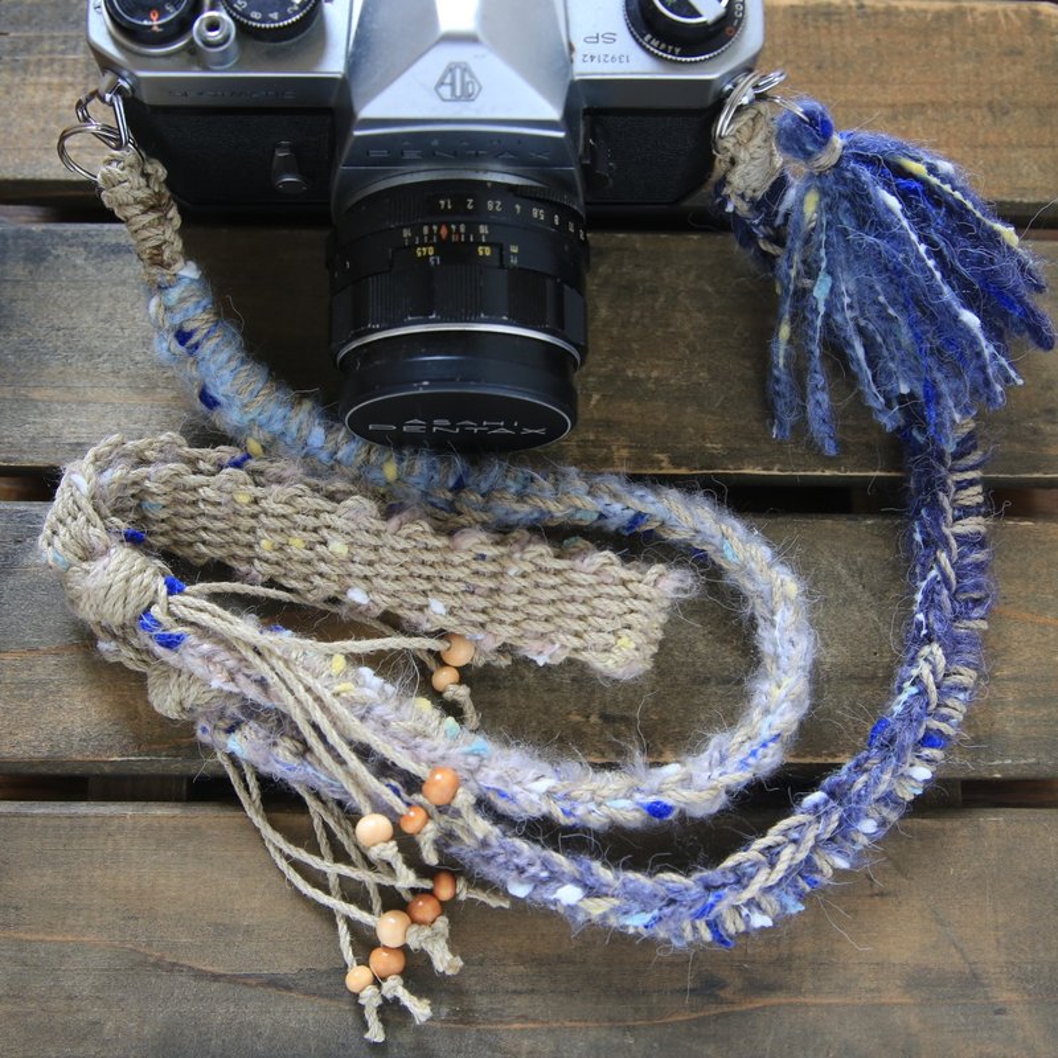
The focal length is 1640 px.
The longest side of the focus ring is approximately six centimetres.
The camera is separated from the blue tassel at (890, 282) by forty centimetres.
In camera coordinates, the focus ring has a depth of thirty-seven centimetres.
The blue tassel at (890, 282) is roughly six centimetres across.
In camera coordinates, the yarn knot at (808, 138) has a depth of thirty-nine centimetres.
